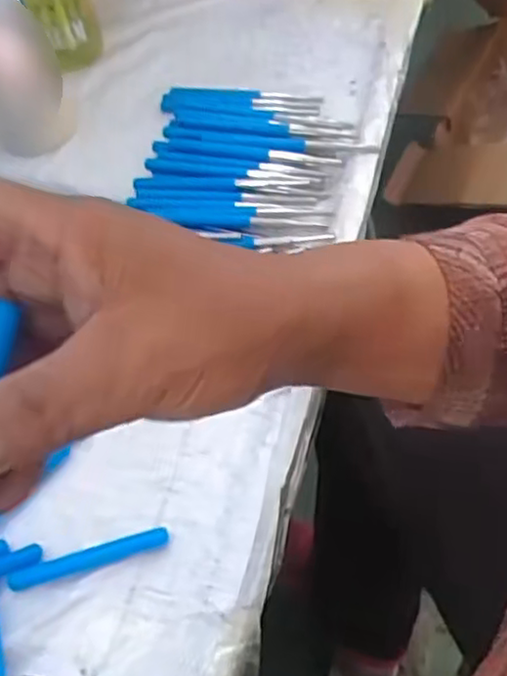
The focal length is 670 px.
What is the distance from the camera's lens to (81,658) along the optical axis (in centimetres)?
43.4

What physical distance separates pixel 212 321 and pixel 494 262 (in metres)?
0.136

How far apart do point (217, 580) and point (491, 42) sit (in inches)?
53.49

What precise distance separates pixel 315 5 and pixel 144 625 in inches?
29.03

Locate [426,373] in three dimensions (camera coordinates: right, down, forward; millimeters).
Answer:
(70, 14, 273)

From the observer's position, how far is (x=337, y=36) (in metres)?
0.783

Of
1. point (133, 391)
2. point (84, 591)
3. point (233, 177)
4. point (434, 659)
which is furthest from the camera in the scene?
point (434, 659)

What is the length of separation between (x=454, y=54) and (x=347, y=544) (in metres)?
1.093

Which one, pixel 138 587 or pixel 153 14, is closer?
pixel 138 587

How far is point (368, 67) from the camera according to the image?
2.400 ft

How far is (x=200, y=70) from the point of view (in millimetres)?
740

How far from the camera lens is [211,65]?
0.748 m

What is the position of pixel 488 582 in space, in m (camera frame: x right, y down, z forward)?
(0.273, 0.280, 0.803)

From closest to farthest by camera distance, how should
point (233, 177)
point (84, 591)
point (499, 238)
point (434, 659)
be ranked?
point (499, 238), point (84, 591), point (233, 177), point (434, 659)

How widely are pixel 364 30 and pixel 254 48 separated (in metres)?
0.135

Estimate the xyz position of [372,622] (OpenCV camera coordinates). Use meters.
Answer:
(0.139, 0.328, 0.813)

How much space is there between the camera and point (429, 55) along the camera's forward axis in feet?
4.592

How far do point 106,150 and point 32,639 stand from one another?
466 mm

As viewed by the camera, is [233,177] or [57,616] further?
[233,177]

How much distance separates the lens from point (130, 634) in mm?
442

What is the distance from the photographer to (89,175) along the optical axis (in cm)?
69.2

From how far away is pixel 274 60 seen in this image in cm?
76.0
